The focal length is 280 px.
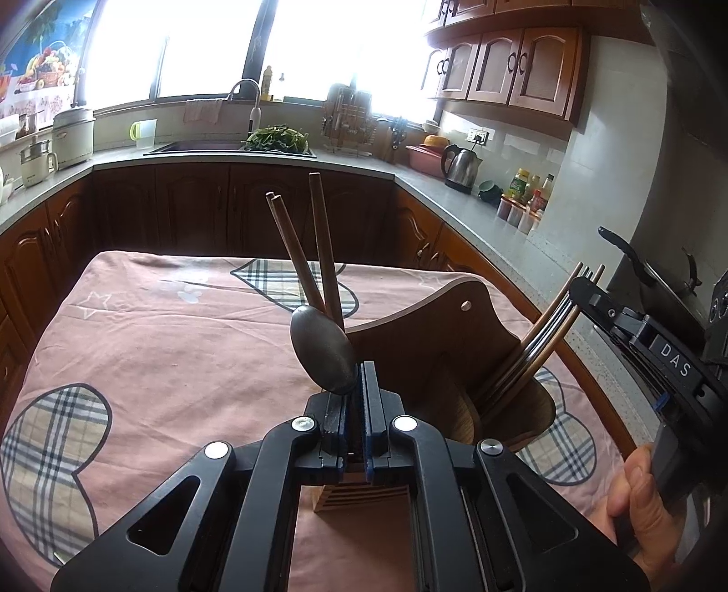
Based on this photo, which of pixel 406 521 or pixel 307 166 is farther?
pixel 307 166

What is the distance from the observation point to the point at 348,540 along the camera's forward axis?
159 mm

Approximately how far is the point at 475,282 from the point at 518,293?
0.50 metres

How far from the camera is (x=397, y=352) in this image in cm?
15.2

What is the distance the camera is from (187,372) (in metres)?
0.25

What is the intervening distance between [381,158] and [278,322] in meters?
1.42

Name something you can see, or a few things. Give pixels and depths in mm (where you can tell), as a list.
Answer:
- brown wooden utensil holder [436, 328]: 150 mm
- U-shaped kitchen counter [476, 204]
- pink cloth [159, 328]: 282 mm
- dark wooden spoon [326, 353]: 91 mm
- kettle [462, 165]: 1199 mm

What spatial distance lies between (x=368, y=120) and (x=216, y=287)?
1.36m

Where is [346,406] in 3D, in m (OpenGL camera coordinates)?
(-0.001, -0.036, -0.090)

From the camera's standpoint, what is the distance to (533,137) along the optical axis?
942 mm

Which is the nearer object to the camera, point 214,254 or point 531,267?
point 531,267

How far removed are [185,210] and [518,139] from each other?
1591 millimetres

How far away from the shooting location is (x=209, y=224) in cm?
110.4

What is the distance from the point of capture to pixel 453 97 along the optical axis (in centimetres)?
107.8

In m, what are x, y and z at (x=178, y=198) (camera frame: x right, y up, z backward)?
(-0.735, 0.430, -0.986)

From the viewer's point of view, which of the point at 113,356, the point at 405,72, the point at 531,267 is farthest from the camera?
the point at 405,72

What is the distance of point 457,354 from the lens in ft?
0.53

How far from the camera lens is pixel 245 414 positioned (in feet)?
0.76
